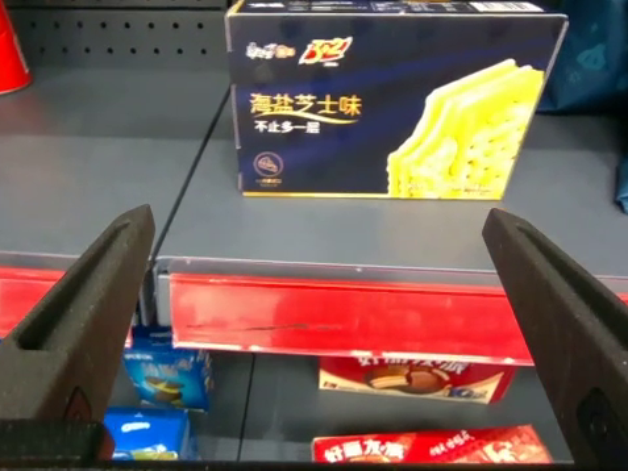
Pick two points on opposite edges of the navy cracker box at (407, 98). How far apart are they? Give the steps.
True size ≈ 16.4 cm
Opposite edges: (233, 96), (537, 101)
Size in the image = √((537 - 233)² + (101 - 96)²) = 304 px
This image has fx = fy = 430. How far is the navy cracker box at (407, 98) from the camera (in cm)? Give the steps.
Depth = focal length · true size / size in the image = 430 · 16.4 / 304 = 23.2 cm
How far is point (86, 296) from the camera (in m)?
0.087
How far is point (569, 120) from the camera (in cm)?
35.7
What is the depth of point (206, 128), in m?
0.353
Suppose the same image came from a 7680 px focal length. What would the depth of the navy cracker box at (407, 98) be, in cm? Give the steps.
Depth = focal length · true size / size in the image = 7680 · 16.4 / 304 = 414.3 cm
